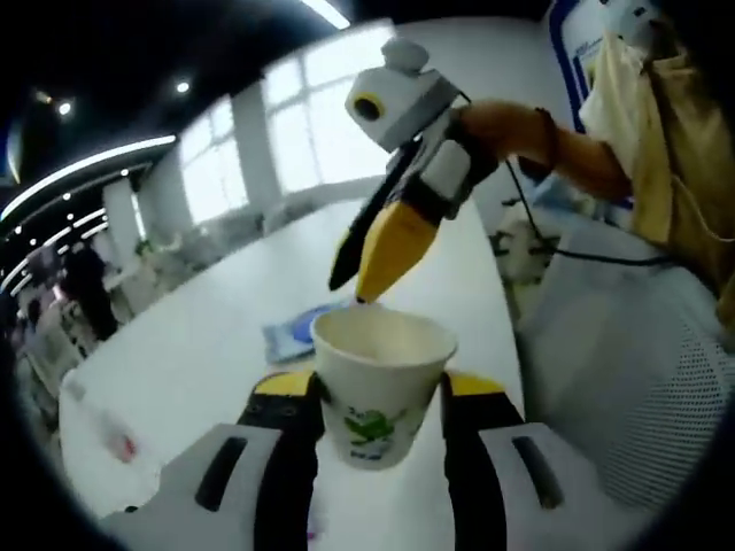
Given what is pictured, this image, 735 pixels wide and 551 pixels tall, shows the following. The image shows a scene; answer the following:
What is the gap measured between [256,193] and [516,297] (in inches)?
123.49

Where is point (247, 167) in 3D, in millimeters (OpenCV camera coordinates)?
(-1719, -1357, 2713)

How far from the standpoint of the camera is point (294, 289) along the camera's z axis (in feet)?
1.914

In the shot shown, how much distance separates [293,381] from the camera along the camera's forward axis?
0.310 ft

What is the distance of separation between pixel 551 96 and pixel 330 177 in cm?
247.6

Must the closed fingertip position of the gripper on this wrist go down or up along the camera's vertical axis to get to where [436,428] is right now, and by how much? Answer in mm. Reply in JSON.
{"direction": "down", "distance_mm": 114}

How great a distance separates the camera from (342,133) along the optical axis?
2244mm

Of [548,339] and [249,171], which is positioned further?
[249,171]

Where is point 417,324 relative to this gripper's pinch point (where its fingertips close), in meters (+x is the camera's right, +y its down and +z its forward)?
(0.026, -0.019, 0.013)

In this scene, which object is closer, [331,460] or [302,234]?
[331,460]

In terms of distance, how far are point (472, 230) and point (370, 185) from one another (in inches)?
72.52

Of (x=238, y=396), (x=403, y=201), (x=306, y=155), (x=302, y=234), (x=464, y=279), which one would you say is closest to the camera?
(x=403, y=201)

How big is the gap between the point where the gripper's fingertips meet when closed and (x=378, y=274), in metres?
0.049

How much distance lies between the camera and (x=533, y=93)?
1.435m

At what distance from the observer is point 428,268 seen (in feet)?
1.853

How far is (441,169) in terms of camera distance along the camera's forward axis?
128 mm

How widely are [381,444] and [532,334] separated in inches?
10.04

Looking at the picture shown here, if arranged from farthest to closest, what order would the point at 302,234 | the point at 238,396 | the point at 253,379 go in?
the point at 302,234 → the point at 253,379 → the point at 238,396

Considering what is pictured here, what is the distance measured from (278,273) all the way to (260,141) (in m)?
2.678

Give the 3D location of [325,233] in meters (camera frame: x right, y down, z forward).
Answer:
(-0.230, -0.160, 1.073)

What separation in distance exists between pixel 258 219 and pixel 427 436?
8.943 feet

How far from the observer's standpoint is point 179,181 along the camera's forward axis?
323.0 cm

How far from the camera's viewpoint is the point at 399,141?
175 mm

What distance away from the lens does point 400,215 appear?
127mm

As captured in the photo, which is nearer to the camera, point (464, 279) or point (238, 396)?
point (238, 396)

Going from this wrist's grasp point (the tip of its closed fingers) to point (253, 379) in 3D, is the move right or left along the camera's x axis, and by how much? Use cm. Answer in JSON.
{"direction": "left", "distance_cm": 18.5}

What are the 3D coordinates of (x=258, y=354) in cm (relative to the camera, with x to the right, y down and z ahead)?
(-20.2, 14.5, 36.5)
